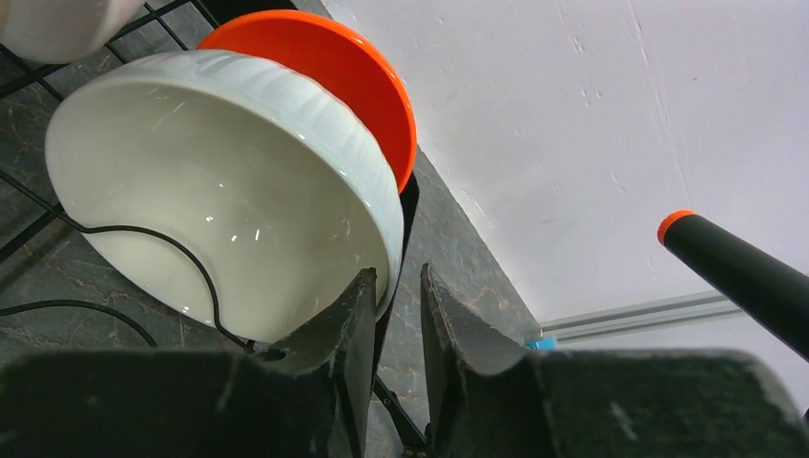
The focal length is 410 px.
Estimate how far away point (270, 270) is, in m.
0.18
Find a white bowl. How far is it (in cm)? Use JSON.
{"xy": [206, 150], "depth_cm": 15.1}
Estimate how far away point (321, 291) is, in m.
0.18
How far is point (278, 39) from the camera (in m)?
0.17
